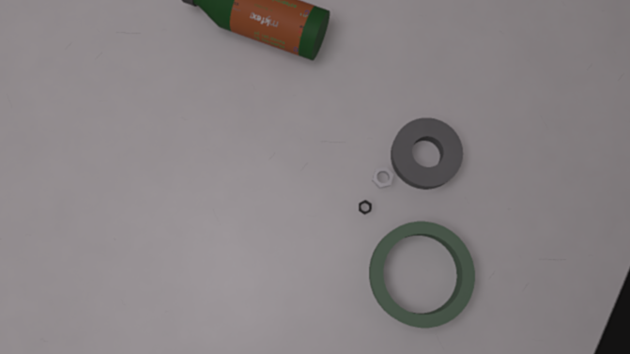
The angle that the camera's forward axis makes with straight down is 10°.
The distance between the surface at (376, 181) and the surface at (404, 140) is 5.1 cm.
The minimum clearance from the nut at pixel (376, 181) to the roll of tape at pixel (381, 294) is 4.2 cm.
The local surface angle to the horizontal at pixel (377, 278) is 0°.
